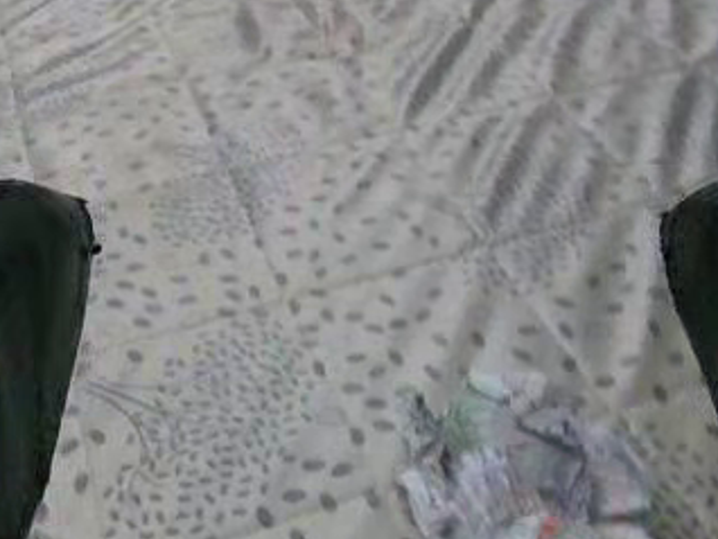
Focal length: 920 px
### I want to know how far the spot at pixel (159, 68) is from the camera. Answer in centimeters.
54.0

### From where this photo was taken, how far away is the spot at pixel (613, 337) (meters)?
0.386

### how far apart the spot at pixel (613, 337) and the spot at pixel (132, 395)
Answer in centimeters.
19.5

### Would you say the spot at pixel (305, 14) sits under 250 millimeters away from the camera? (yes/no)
no

